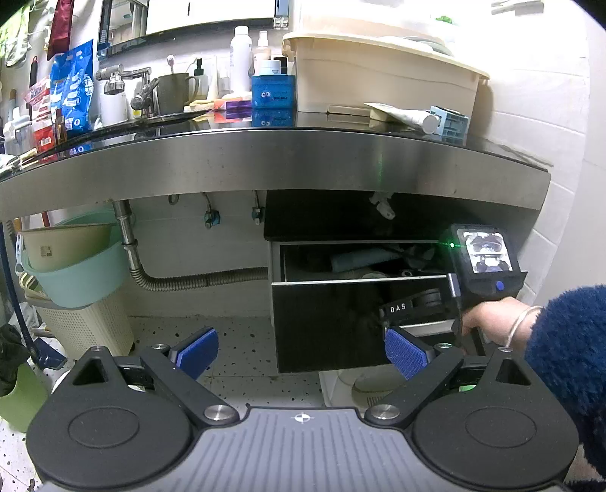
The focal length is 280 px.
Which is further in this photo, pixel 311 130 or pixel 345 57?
pixel 345 57

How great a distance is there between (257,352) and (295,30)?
1061 mm

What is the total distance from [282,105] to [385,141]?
0.34 metres

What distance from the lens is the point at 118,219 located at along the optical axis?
567mm

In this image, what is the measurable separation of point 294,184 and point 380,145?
0.11 m

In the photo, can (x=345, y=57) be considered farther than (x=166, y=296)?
No

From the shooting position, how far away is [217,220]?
84.5cm

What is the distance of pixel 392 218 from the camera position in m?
0.50

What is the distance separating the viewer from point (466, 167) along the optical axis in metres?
0.33

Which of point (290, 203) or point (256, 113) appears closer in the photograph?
point (256, 113)

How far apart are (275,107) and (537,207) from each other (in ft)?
1.86

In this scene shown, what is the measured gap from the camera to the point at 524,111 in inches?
14.39

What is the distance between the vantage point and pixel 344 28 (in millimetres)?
438

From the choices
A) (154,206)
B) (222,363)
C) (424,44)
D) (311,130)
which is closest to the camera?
(311,130)

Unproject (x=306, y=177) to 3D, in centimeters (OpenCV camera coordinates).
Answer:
(0.3, -10.1, 32.4)

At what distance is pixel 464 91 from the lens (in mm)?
449

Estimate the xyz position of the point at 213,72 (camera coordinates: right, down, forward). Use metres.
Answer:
(-0.250, -0.529, 0.622)

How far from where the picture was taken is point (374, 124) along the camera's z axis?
1.203 ft

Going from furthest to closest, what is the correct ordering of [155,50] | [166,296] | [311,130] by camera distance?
[166,296] > [155,50] > [311,130]

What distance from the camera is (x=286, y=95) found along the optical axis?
0.53 m

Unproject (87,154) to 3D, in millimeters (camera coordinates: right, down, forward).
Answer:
(-279, -139, 263)

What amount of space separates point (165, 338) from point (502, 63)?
4.494ft

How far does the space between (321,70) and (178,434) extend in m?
0.55
